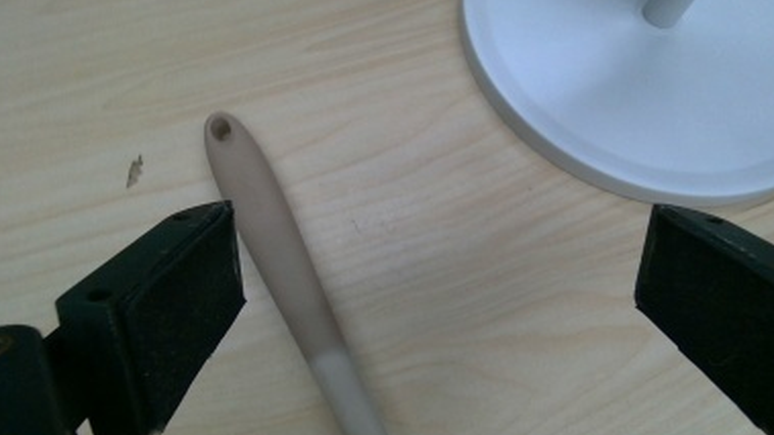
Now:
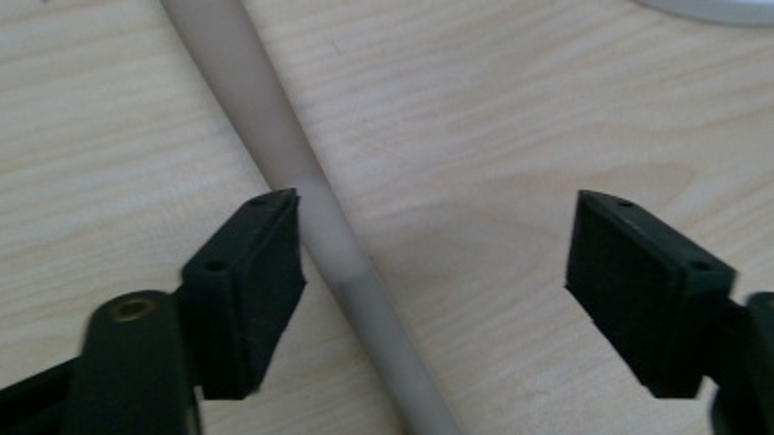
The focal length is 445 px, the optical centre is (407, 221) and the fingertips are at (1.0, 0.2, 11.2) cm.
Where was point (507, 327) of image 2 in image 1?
out of view
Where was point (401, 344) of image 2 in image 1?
out of view
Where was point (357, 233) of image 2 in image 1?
[369, 388]
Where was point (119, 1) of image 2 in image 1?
[185, 186]
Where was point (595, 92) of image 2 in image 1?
[566, 264]
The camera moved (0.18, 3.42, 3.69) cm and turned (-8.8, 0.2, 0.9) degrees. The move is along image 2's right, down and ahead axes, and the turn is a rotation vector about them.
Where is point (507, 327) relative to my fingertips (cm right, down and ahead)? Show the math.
Match in image 1: out of view, so can't triangulate
Depth ≈ 14.2 cm
Right of the camera = (x − centre x) × depth ÷ focal length = (507 − 407) × 14.2 ÷ 445 = 3.2 cm
Down from the camera = (y − centre y) × depth ÷ focal length = (327 − 221) × 14.2 ÷ 445 = 3.4 cm
From the fingertips = (right, down, depth) − fingertips = (3.2, 3.4, 14.2) − (1.0, 0.2, 11.2) = (2.2, 3.2, 3.0) cm
If I closed now, would that point be between the fingertips? no
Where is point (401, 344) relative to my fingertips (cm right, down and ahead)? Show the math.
Match in image 1: out of view, so can't triangulate
Depth ≈ 12.7 cm
Right of the camera = (x − centre x) × depth ÷ focal length = (401 − 407) × 12.7 ÷ 445 = -0.2 cm
Down from the camera = (y − centre y) × depth ÷ focal length = (344 − 221) × 12.7 ÷ 445 = 3.5 cm
From the fingertips = (right, down, depth) − fingertips = (-0.2, 3.5, 12.7) − (1.0, 0.2, 11.2) = (-1.2, 3.3, 1.5) cm
If I closed now, would that point be between the fingertips? no
